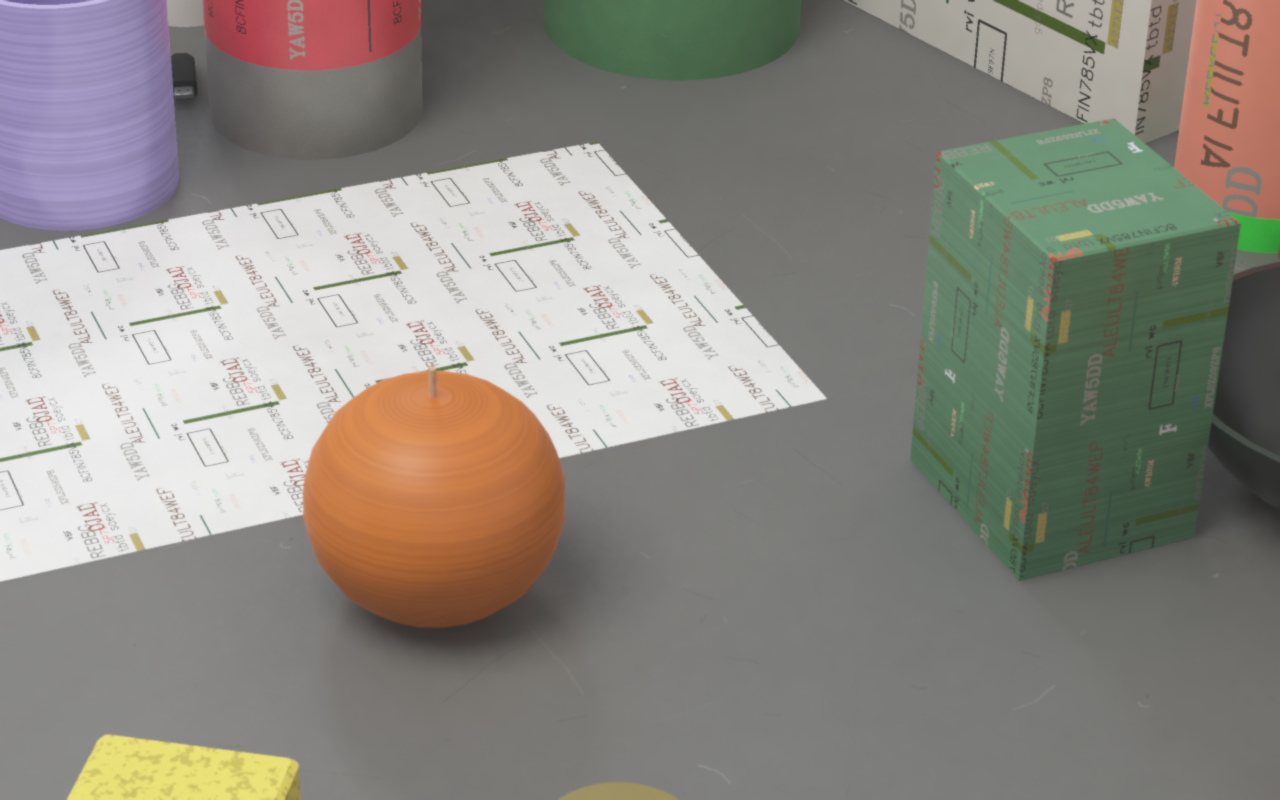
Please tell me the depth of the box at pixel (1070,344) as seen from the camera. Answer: 0.913m.
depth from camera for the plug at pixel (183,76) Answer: 1.234m.
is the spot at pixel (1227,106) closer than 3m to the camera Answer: Yes.
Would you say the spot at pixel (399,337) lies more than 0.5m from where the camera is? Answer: Yes.
